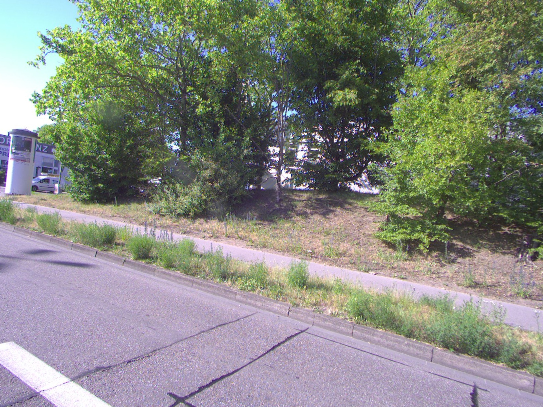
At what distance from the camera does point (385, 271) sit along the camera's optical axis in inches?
348

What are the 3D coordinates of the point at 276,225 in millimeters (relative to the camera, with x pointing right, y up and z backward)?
(184, -783, -12482)

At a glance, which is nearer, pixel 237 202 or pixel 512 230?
pixel 512 230

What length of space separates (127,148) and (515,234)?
52.2 ft

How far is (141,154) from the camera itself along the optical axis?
1764cm

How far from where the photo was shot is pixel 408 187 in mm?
10820

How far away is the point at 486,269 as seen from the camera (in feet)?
29.0

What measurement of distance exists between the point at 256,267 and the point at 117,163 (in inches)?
443

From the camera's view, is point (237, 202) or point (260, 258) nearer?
point (260, 258)

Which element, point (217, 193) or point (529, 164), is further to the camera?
point (217, 193)

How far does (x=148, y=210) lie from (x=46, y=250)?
7011 mm

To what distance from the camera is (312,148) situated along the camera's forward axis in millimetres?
16883

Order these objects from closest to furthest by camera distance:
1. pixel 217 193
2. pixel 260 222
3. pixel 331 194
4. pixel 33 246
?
pixel 33 246 → pixel 260 222 → pixel 217 193 → pixel 331 194

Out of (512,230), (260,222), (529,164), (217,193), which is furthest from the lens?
(217,193)

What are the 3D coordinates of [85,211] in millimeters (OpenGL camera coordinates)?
(-8733, -337, -15282)

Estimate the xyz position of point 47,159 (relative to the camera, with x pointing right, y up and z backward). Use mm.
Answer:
(-35615, 6709, -51857)

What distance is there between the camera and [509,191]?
9.59 metres

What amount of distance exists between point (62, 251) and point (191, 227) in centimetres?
529

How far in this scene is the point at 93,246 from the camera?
26.1ft

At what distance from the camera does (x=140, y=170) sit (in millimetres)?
15727

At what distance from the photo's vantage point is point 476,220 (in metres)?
11.3

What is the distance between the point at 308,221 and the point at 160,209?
6.75 m

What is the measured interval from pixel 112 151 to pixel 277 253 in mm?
10332
